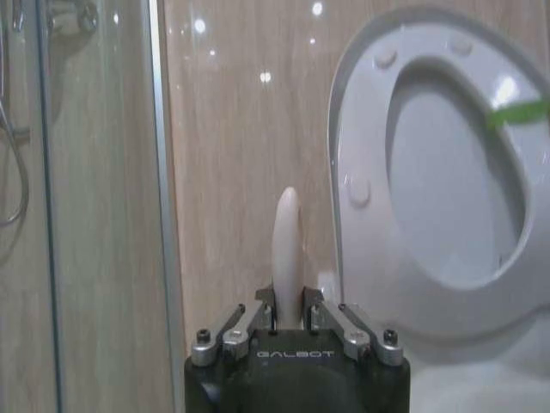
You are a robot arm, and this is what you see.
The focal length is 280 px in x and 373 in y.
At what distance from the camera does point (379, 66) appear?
The depth is 49.5 cm.
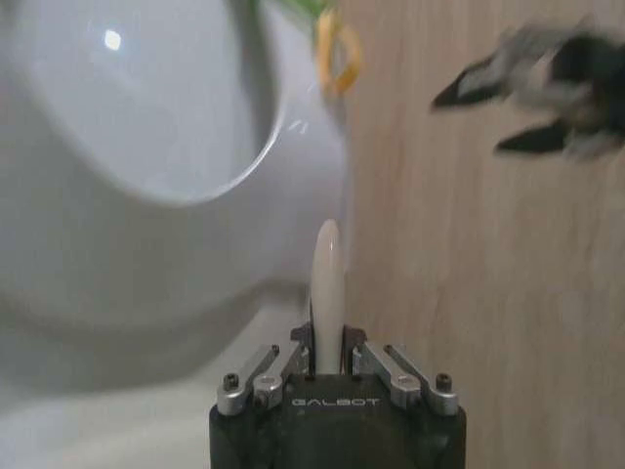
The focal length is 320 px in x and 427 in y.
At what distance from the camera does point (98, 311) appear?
The depth is 21.1 cm.
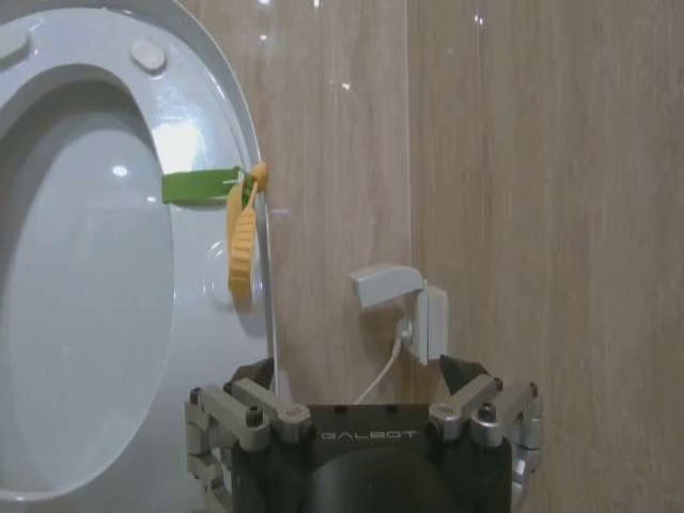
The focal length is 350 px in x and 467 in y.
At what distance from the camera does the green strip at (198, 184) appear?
The depth is 31.6 cm.
